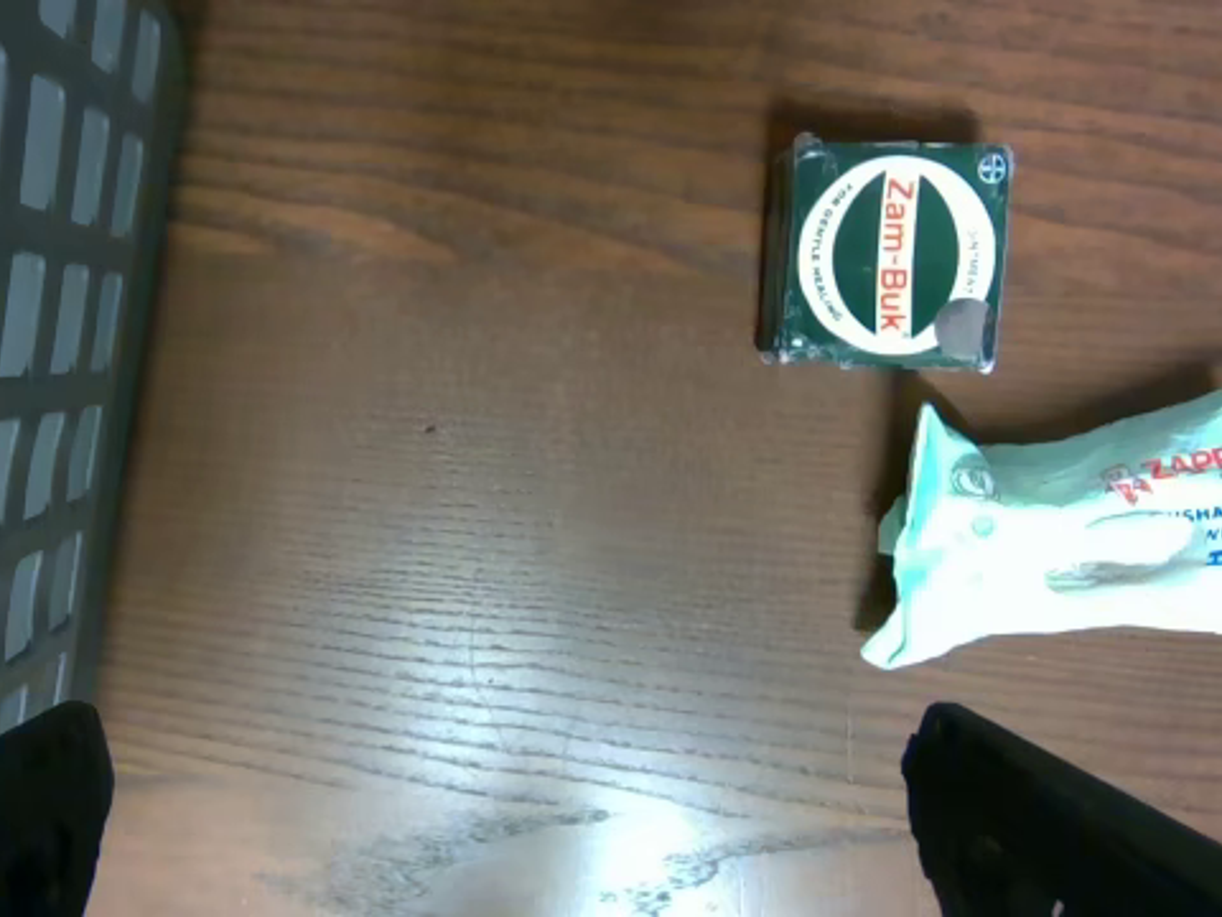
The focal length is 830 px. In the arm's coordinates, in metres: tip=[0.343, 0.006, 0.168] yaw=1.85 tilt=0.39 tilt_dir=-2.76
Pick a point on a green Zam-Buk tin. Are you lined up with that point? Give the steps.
Green Zam-Buk tin: at (887, 227)
Going straight down, the gripper lands at: (521, 525)
Gap right in the picture: about 0.103 m
Gap up in the picture: about 0.091 m
Picture right, in the arm's axes = (cos(yaw), sin(yaw)) = (cos(1.85), sin(1.85)) = (-0.276, 0.961)
Picture up, in the arm's axes = (-sin(yaw), cos(yaw)) = (-0.961, -0.276)
Move = gap right * picture right + gap up * picture up = 0.103 * (-0.276, 0.961) + 0.091 * (-0.961, -0.276) = (-0.116, 0.074) m
Goal = tip + move = (0.343, 0.006) + (-0.116, 0.074) = (0.227, 0.080) m
Distance to move = sqrt((-0.116)^2 + 0.074^2) = 0.138 m
Lined up (within 0.02 m)? 0.138 >= 0.02, so no
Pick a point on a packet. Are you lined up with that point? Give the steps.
Packet: at (1118, 526)
Going straight down, the gripper lands at: (521, 525)
Gap right in the picture: about 0.165 m
Gap up in the picture: about 0.009 m
Picture right, in the arm's axes = (cos(yaw), sin(yaw)) = (cos(1.85), sin(1.85)) = (-0.276, 0.961)
Picture up, in the arm's axes = (-sin(yaw), cos(yaw)) = (-0.961, -0.276)
Move = gap right * picture right + gap up * picture up = 0.165 * (-0.276, 0.961) + 0.009 * (-0.961, -0.276) = (-0.054, 0.156) m
Goal = tip + move = (0.343, 0.006) + (-0.054, 0.156) = (0.289, 0.162) m
Distance to move = sqrt((-0.054)^2 + 0.156^2) = 0.165 m
Lined up (within 0.02 m)? 0.165 >= 0.02, so no
